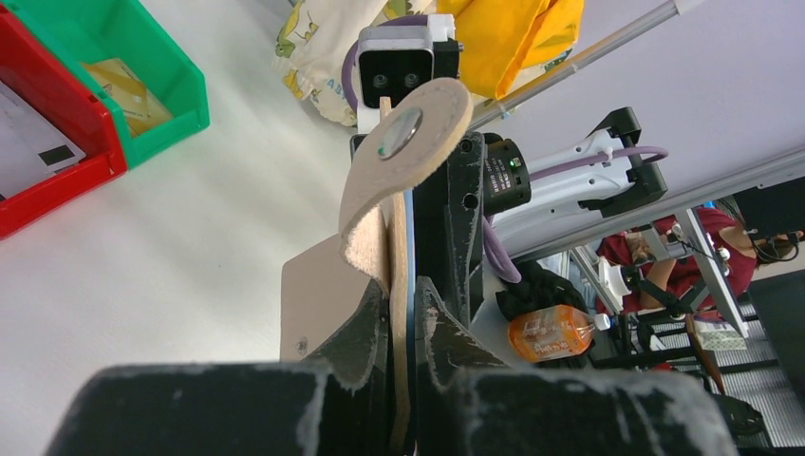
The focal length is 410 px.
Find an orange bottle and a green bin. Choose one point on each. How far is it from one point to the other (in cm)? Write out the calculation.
Orange bottle: pixel (552, 332), depth ≈ 83.8 cm
Green bin: pixel (90, 30), depth ≈ 45.7 cm
Difference in the image plane ≈ 78.2 cm
Depth difference = 83.8 − 45.7 = 38.1 cm
Total distance = √(difference in the image plane² + depth difference²) = √(78.2² + 38.1²) = 87.0 cm
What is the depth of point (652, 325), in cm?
421.2
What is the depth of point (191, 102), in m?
0.48
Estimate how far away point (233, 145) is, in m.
0.55
